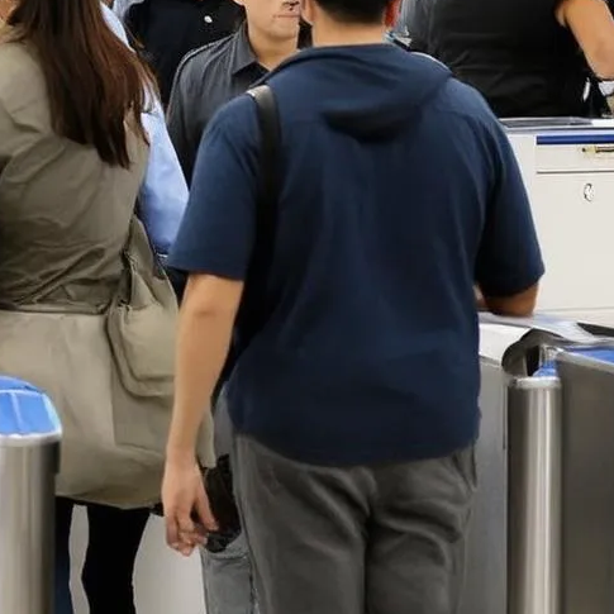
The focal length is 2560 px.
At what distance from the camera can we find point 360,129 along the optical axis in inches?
134

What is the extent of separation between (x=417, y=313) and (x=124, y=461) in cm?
94

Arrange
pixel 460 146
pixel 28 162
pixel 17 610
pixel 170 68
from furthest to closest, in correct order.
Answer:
pixel 170 68 → pixel 28 162 → pixel 460 146 → pixel 17 610

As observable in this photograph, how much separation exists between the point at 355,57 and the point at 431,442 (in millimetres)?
523

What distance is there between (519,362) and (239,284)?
1.30ft

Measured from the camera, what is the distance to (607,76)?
19.9 feet

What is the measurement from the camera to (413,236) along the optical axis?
11.2ft

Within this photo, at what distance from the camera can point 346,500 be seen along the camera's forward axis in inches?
135

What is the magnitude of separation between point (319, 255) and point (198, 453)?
795mm

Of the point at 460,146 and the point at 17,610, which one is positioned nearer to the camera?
the point at 17,610

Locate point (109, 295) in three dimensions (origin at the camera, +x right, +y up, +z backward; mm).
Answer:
(-331, 19, -4292)

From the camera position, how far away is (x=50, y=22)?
418 centimetres

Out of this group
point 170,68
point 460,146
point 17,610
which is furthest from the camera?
point 170,68

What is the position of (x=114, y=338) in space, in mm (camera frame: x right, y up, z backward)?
(-319, -52, -4250)

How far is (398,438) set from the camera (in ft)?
11.2

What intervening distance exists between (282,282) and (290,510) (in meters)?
0.30

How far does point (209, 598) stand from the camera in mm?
4600

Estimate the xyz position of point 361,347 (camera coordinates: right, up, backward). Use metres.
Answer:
(0.07, -0.05, -3.39)

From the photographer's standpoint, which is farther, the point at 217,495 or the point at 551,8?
the point at 551,8

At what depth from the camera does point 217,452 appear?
15.2 feet

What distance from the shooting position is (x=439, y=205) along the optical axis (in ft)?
11.3

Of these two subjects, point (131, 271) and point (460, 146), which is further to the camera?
point (131, 271)

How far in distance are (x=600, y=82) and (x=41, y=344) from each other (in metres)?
2.98
